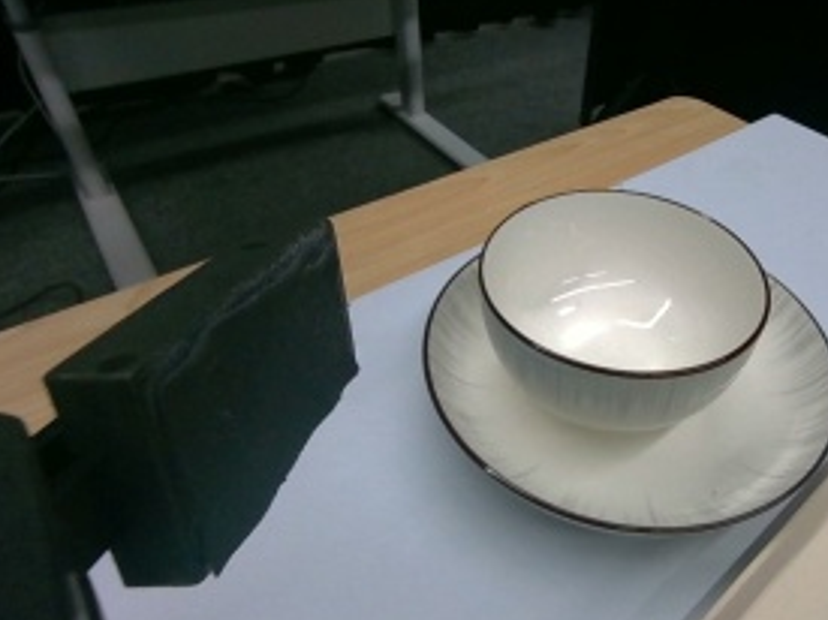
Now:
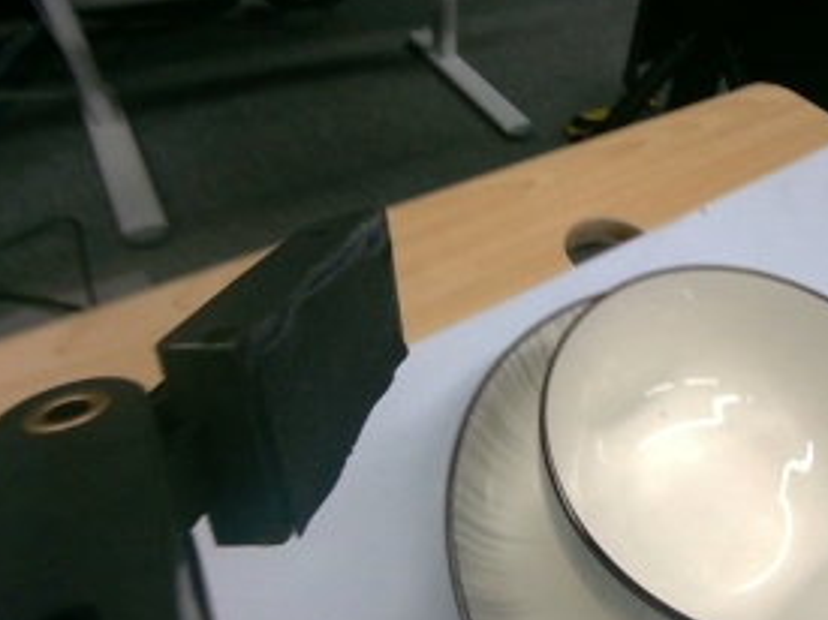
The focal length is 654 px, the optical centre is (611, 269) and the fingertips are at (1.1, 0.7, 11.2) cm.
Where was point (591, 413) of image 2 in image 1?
[519, 300]
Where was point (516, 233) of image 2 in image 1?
[474, 213]
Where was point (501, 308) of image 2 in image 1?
[459, 256]
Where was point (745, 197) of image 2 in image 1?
[654, 174]
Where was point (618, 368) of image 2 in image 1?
[534, 262]
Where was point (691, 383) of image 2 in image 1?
[588, 276]
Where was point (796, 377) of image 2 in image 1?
[659, 260]
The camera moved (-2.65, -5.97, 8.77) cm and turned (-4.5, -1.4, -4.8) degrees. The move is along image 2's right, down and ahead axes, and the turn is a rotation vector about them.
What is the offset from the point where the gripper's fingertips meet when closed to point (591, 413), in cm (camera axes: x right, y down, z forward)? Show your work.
Match in image 1: (519, 300)
Lens distortion: small
Corrected for the turn = (519, 300) rotated by (4.5, 1.4, 4.8) degrees = (535, 242)
Disparity in y = 242 - 413 = -171 px
Pixels from centre = 242 - 269 = -27 px
Depth = (focal length × move down - pixels from centre × move ahead) / disparity = (654 × (-5.97) - (-27) × 8.77) / (-171) = (-3904.38 - (-236.79)) / (-171) = -3667.59 / (-171) = 21.4 cm
Right of the camera = (x - centre x) × depth / focal length = (591 - 611) × 21.4 / 654 = -0.7 cm
Down from the camera = (y - centre y) × depth / focal length = (413 - 269) × 21.4 / 654 = 4.7 cm
From the fingertips = (right, down, depth) - fingertips = (-0.7, 4.7, 21.4) - (1.1, 0.7, 11.2) = (-1.8, 4.0, 10.2) cm
Between the fingers? no
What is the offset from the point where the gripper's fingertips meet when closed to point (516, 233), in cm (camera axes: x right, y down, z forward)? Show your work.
Match in image 1: (474, 213)
Lens distortion: small
Corrected for the turn = (474, 213) rotated by (4.5, 1.4, 4.8) degrees = (497, 151)
Disparity in y = 151 - 233 = -82 px
Pixels from centre = 151 - 269 = -118 px
Depth = (focal length × move down - pixels from centre × move ahead) / disparity = (654 × (-5.97) - (-118) × 8.77) / (-82) = (-3904.38 - (-1034.86)) / (-82) = -2869.52 / (-82) = 35.0 cm
Right of the camera = (x - centre x) × depth / focal length = (516 - 611) × 35.0 / 654 = -5.1 cm
Down from the camera = (y - centre y) × depth / focal length = (233 - 269) × 35.0 / 654 = -1.9 cm
From the fingertips = (right, down, depth) - fingertips = (-5.1, -1.9, 35.0) - (1.1, 0.7, 11.2) = (-6.2, -2.6, 23.8) cm
Between the fingers? no
